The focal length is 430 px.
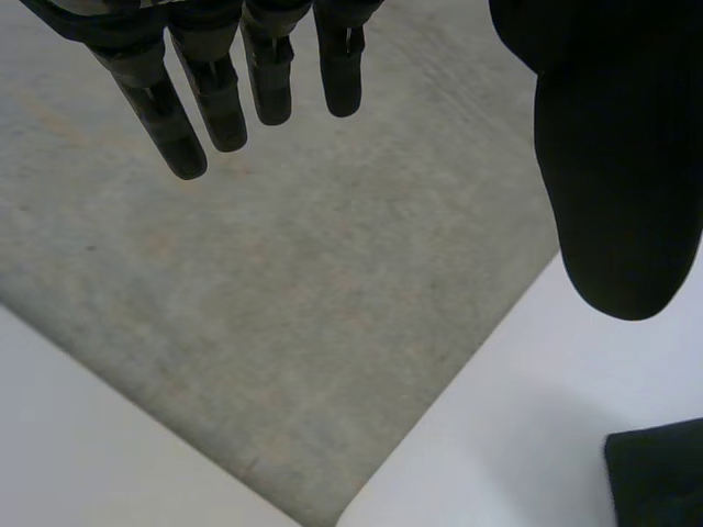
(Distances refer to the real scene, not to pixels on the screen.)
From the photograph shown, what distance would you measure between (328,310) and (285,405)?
0.140m

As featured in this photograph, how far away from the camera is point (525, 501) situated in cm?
37.4

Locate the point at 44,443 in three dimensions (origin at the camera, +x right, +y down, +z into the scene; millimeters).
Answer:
(-316, 181, 438)

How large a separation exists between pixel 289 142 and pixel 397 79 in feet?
0.508

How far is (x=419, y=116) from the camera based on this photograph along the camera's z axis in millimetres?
540

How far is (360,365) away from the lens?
0.564m

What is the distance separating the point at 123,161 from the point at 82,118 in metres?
0.071

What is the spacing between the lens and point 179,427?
562 mm

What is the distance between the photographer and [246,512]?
0.518 metres

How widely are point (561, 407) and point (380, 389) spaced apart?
0.229 meters

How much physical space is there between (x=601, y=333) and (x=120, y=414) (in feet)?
1.780

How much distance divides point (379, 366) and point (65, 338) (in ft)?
1.327

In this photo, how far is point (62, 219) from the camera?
1.745 ft

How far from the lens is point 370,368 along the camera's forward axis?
565 mm

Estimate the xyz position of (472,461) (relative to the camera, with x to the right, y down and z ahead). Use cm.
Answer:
(12.3, 19.9, 43.8)

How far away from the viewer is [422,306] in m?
0.561

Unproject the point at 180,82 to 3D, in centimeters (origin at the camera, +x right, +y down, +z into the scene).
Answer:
(-20.9, -22.4, 52.1)

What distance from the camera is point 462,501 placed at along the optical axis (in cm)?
41.4
